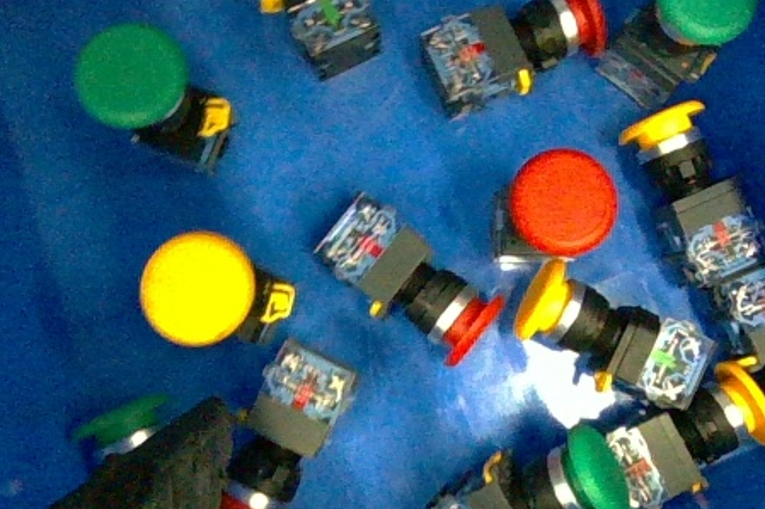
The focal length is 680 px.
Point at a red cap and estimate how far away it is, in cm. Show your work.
Position in the image: (568, 201)
Opposite edges: (508, 202), (617, 202)
Span in pixels = 617 - 508 = 109 px
Actual span ≈ 3.9 cm
Depth = focal length × actual span / span in pixels = 680 × 3.9 / 109 = 24.3 cm
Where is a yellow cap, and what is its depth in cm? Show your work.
Position in the image: (193, 290)
Opposite edges: (138, 289), (256, 289)
Span in pixels = 256 - 138 = 118 px
Actual span ≈ 4.0 cm
Depth = focal length × actual span / span in pixels = 680 × 4.0 / 118 = 23.1 cm
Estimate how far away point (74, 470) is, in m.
0.267
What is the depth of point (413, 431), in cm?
29.7
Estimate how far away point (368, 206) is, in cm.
28.1
